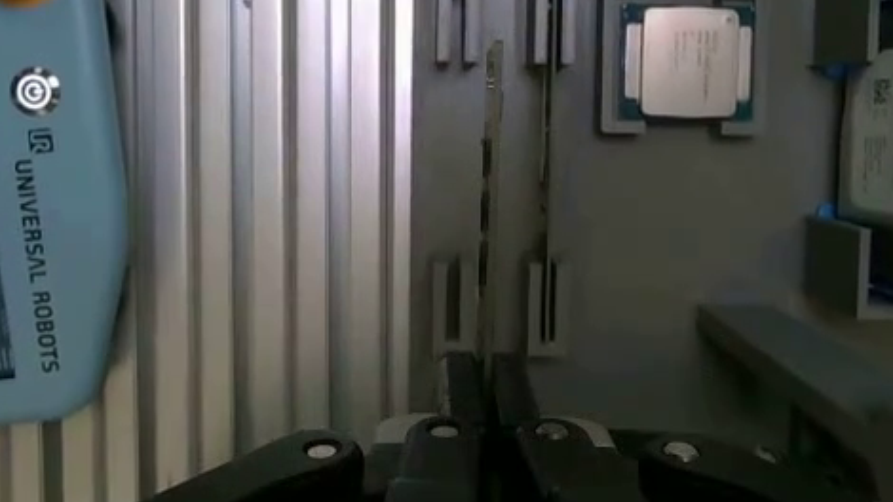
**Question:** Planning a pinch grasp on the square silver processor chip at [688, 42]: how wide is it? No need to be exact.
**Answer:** 4 centimeters

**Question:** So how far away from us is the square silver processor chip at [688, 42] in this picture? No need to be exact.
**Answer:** 29 centimeters

